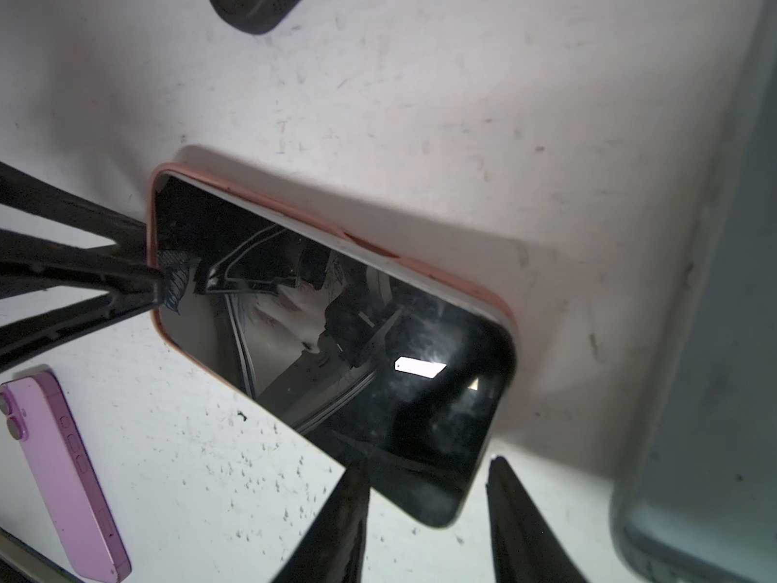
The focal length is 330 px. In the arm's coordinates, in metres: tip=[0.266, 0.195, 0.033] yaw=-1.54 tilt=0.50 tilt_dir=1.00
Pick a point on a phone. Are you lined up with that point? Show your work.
Phone: at (328, 323)
Going straight down, the gripper lands at: (429, 466)
Gap right in the image ≈ -0.034 m
Gap up in the image ≈ 0.038 m
Image right, in the arm's axes = (cos(yaw), sin(yaw)) = (cos(-1.54), sin(-1.54)) = (0.031, -1.000)
Image up, in the arm's axes = (-sin(yaw), cos(yaw)) = (1.000, 0.031)
Move = gap right · image right + gap up · image up = -0.034 · (0.031, -1.000) + 0.038 · (1.000, 0.031) = (0.037, 0.035) m
New position = tip + move = (0.266, 0.195) + (0.037, 0.035) = (0.303, 0.230) m
Length of the move = √(0.037² + 0.035²) = 0.051 m
Lined up (within 0.02 m)? 0.051 ≥ 0.02, so no
